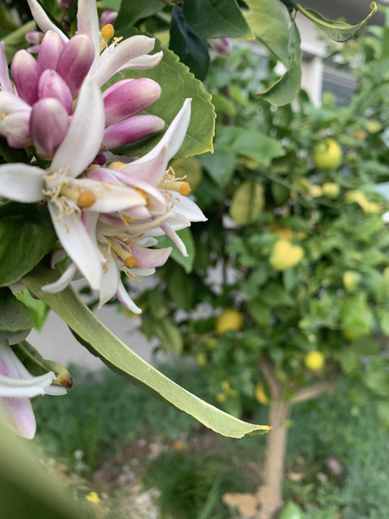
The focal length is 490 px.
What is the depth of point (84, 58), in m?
0.132
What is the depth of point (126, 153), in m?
0.149
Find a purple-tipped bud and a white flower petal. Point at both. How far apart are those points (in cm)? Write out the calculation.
Purple-tipped bud: pixel (131, 130), depth ~ 14.2 cm
White flower petal: pixel (82, 132), depth ~ 12.1 cm
Difference in the image plane ~ 1.1 cm
Depth difference = 14.2 - 12.1 = 2.1 cm
Total distance = sqrt(difference in the image plane**2 + depth difference**2) = sqrt(1.1**2 + 2.1**2) = 2.4 cm
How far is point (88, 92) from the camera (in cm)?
11.7
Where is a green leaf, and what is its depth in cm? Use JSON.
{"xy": [129, 358], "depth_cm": 13.8}
